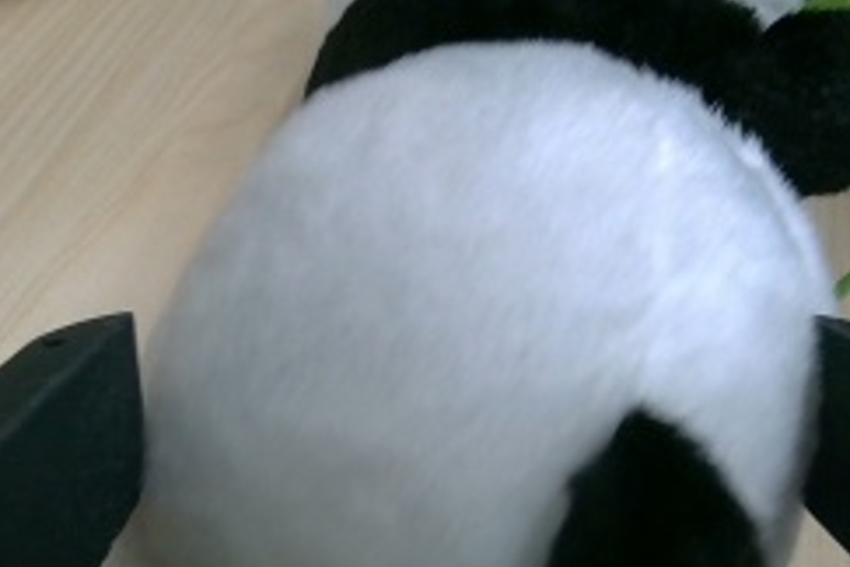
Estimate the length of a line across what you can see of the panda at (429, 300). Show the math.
True size: about 7.9 cm
Opposite edges: (186, 269), (814, 349)
Apparent size = sqrt((814 - 186)^2 + (349 - 269)^2) = 633 px
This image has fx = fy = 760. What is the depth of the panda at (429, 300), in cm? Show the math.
Distance = focal length * true size / apparent size = 760 * 7.9 / 633 = 9.5 cm
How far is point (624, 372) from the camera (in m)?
0.094
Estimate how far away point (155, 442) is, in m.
0.097
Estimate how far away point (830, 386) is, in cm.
9.1
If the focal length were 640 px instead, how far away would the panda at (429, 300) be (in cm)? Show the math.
Distance = focal length * true size / apparent size = 640 * 7.9 / 633 = 8.0 cm
